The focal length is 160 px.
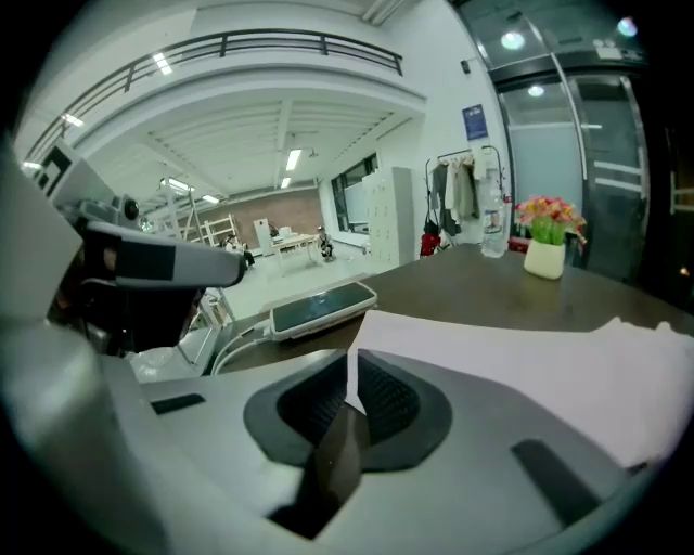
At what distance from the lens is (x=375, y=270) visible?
3388 millimetres

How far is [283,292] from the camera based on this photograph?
9.923 ft

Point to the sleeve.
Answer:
(521, 352)

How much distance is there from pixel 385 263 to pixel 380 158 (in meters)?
2.275

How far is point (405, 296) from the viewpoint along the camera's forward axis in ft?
0.968

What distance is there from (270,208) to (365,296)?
6724mm

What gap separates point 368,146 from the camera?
3280mm

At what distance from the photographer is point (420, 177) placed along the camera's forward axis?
2.402m

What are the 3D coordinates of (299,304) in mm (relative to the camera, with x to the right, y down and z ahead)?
(-82, 54, 263)

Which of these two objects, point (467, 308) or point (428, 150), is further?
point (428, 150)

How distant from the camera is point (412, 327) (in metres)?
0.211

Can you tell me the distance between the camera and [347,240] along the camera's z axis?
592.8cm

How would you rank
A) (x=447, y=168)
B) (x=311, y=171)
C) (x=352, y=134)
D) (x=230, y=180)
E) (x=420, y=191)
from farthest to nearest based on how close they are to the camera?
(x=311, y=171) > (x=230, y=180) > (x=352, y=134) > (x=420, y=191) > (x=447, y=168)

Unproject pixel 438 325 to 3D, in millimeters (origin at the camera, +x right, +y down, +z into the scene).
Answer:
(124, 75, 203)

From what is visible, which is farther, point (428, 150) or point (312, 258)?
point (312, 258)

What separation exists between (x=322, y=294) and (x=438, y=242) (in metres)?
2.226

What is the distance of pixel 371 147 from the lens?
127.91 inches

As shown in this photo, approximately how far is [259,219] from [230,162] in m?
2.986
